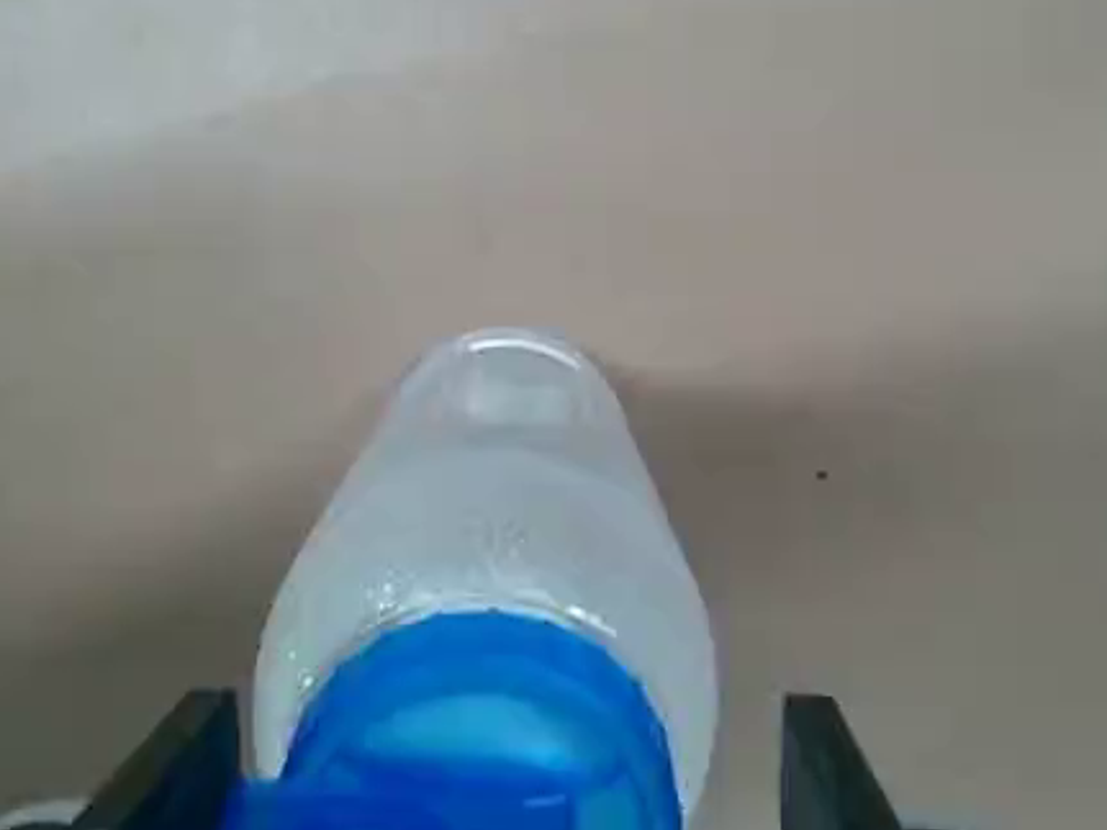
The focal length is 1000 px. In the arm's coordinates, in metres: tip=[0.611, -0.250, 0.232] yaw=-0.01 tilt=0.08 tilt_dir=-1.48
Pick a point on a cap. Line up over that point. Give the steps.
Cap: pixel (466, 815)
Going straight down, the gripper lands at: (516, 715)
Error right in the picture: about -0.005 m
Error up in the picture: about 0.002 m
Picture right, in the arm's axes = (cos(yaw), sin(yaw)) = (cos(-0.01), sin(-0.01)) = (1.000, -0.010)
Picture up, in the arm's axes = (-sin(yaw), cos(yaw)) = (0.010, 1.000)
Move = error right * picture right + error up * picture up = -0.005 * (1.000, -0.010) + 0.002 * (0.010, 1.000) = (-0.005, 0.002) m
Goal = tip + move = (0.611, -0.250) + (-0.005, 0.002) = (0.606, -0.248) m
Distance to move = sqrt((-0.005)^2 + 0.002^2) = 0.005 m
Already lined up (within 0.02 m)? 0.005 < 0.02, so yes
